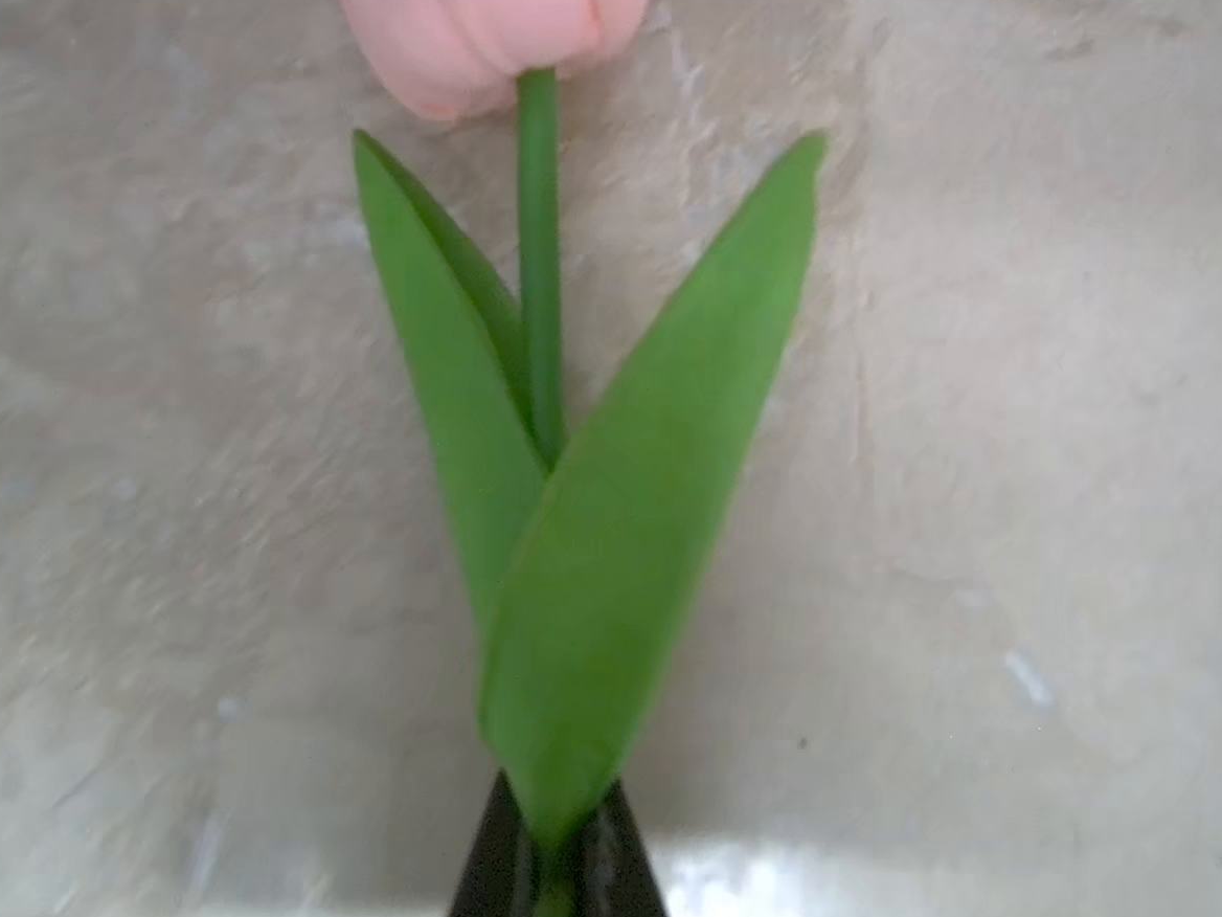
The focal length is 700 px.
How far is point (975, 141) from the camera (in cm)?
10.0
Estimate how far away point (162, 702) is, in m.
0.10
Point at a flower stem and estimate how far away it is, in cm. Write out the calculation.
Pixel: (538, 83)
Opposite edges: (536, 69), (544, 459)
Size in pixels = sqrt((544 - 536)^2 + (459 - 69)^2) = 390 px
Real size ≈ 4.5 cm
Depth = focal length * real size / size in pixels = 700 * 4.5 / 390 = 8.1 cm
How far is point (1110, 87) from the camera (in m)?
0.10
